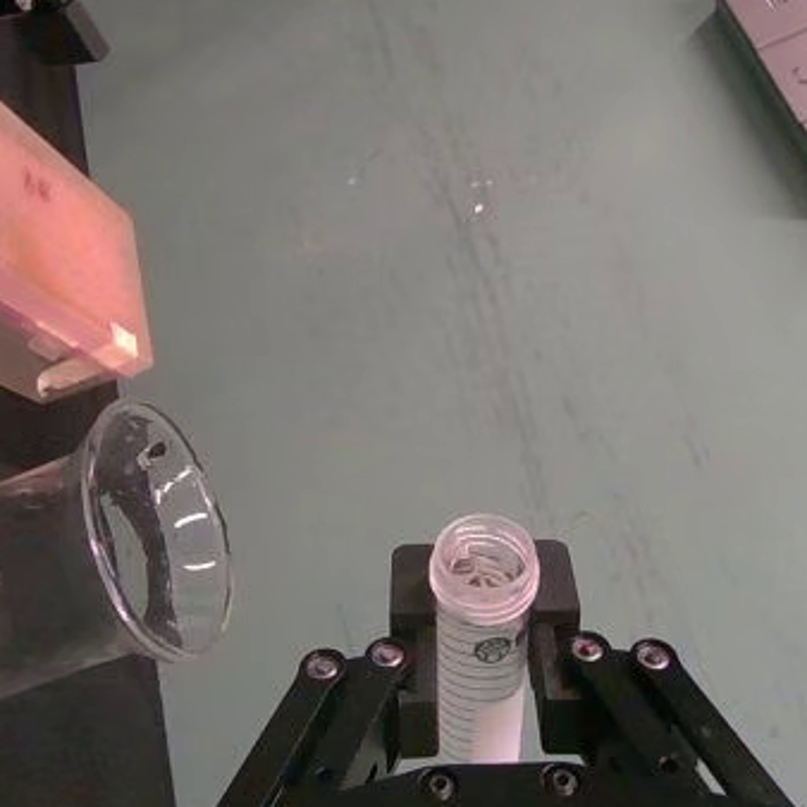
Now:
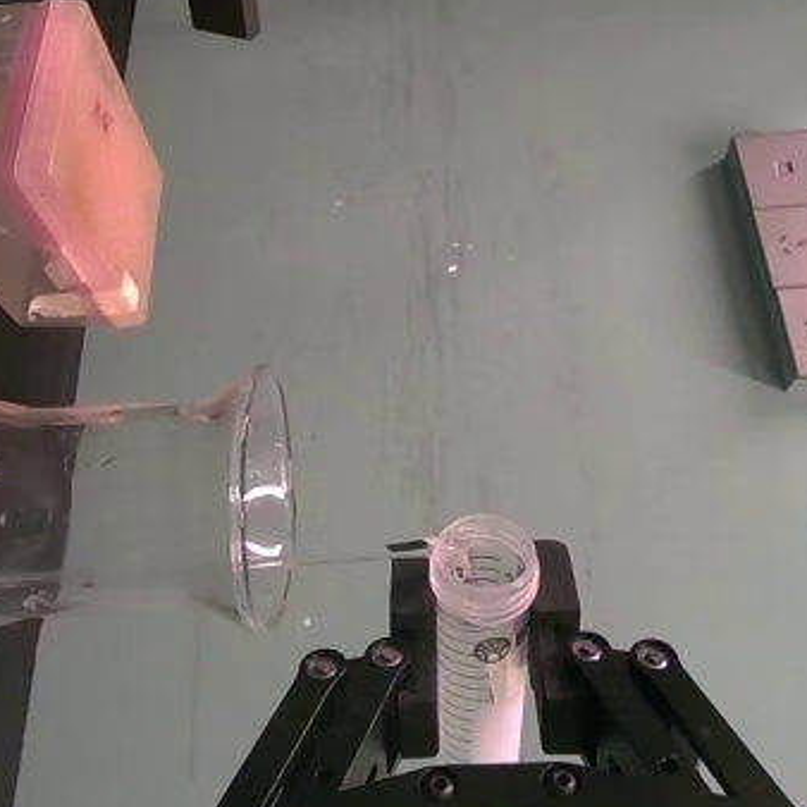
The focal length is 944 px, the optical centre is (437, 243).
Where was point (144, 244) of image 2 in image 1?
[130, 291]
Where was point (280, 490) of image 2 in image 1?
[205, 511]
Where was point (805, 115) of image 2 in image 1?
out of view
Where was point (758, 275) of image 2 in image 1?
[781, 115]
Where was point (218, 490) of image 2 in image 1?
[79, 546]
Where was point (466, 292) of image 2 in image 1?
[499, 226]
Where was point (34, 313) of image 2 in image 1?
[46, 389]
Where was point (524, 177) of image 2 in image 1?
[521, 96]
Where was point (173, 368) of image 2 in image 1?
[245, 387]
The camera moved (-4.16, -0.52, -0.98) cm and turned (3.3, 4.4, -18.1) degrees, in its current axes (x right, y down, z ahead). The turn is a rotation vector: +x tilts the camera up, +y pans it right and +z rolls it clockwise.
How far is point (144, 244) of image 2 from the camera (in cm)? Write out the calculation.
In image 1: (130, 291)
Lens distortion: small
Corrected for the turn = (130, 291) rotated by (-3.3, -4.4, 18.1) degrees = (40, 234)
Parallax in x = 40 - 144 = -104 px
Pixels from centre = 40 - 437 = -397 px
Depth = (focal length * move right - pixels from centre * move ahead) / parallax = (944 * (-4.16) - (-397) * (-0.98)) / (-104) = (-3927.04 - 389.06) / (-104) = -4316.1 / (-104) = 41.5 cm
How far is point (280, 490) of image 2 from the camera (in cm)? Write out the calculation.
In image 1: (205, 511)
Lens distortion: small
Corrected for the turn = (205, 511) rotated by (-3.3, -4.4, 18.1) degrees = (39, 476)
Parallax in x = 39 - 280 = -241 px
Pixels from centre = 39 - 437 = -398 px
Depth = (focal length * move right - pixels from centre * move ahead) / parallax = (944 * (-4.16) - (-398) * (-0.98)) / (-241) = (-3927.04 - 390.04) / (-241) = -4317.08 / (-241) = 17.9 cm
